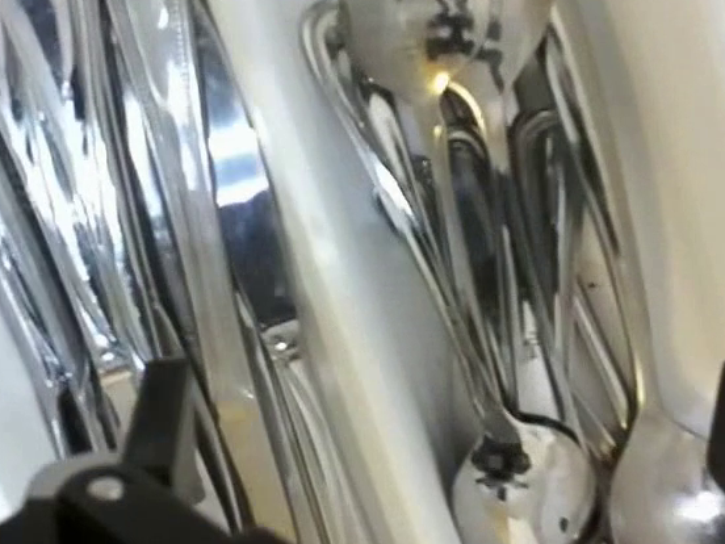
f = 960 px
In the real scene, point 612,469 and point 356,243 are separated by 3.5 inches, point to point.
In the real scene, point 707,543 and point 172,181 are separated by 6.2 inches, point to point.
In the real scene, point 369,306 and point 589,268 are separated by 2.4 inches, point to point.
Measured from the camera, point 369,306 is 9.0 inches away.
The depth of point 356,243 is 9.4 inches.
